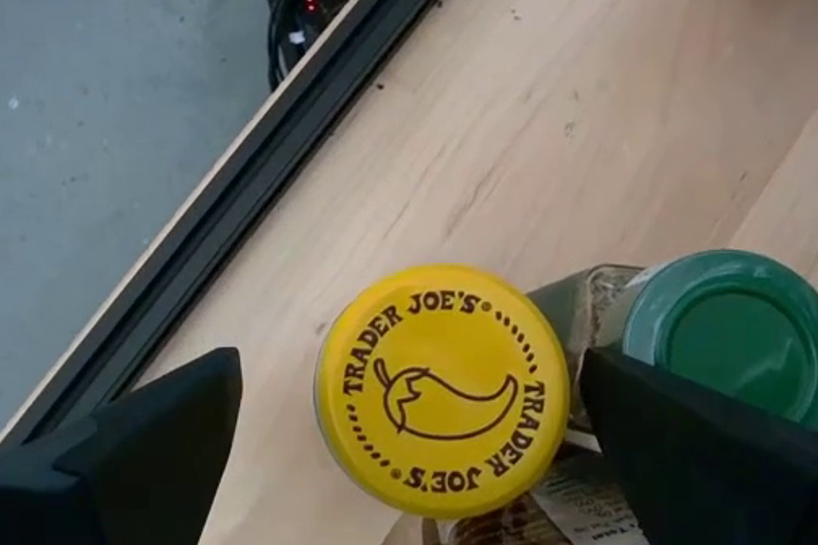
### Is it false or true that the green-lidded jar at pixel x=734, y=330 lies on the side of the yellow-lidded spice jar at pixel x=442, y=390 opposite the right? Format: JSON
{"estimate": "false"}

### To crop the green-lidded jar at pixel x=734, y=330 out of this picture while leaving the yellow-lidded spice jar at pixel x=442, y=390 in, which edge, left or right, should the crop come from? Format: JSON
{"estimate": "right"}

